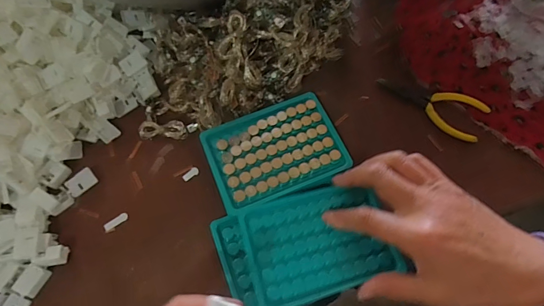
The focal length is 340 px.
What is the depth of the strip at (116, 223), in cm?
33.5
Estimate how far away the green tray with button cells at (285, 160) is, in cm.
34.6
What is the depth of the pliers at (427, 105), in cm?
38.3
